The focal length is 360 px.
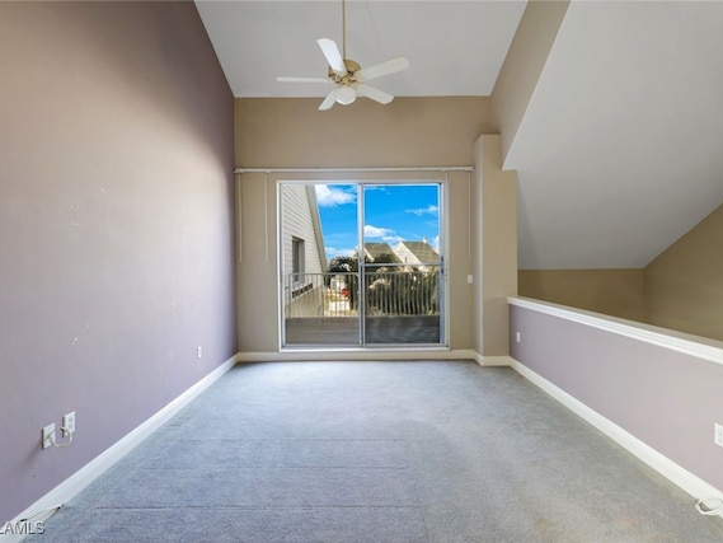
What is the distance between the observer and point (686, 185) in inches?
164

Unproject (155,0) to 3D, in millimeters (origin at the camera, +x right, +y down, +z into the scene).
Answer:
(-1670, -2197, 2969)

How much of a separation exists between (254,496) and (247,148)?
13.2 ft

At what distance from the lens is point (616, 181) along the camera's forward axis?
4.13 meters

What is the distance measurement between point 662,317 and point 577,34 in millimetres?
4404

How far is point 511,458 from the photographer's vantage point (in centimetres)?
238

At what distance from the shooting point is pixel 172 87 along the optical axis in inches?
126

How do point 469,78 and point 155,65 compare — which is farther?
point 469,78

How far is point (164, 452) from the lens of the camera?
99.8 inches

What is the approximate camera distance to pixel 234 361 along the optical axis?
464 centimetres

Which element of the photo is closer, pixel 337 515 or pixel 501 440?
pixel 337 515

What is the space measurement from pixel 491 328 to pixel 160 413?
140 inches

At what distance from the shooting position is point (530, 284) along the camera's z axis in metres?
5.54

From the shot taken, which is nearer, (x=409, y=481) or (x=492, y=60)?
(x=409, y=481)

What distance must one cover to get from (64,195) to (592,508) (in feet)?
10.8

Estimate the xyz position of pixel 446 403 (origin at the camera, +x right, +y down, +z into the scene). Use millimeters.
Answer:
(773, 1199, 3309)

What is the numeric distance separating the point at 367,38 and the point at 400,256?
257cm

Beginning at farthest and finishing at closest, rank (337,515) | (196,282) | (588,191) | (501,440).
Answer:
(588,191), (196,282), (501,440), (337,515)

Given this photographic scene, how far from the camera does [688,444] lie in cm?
204

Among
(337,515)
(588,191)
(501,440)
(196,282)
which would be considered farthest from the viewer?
(588,191)

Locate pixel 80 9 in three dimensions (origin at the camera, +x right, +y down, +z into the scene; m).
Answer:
(-1.65, -1.53, 2.15)

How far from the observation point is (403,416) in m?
3.04

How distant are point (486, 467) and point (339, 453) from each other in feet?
3.10
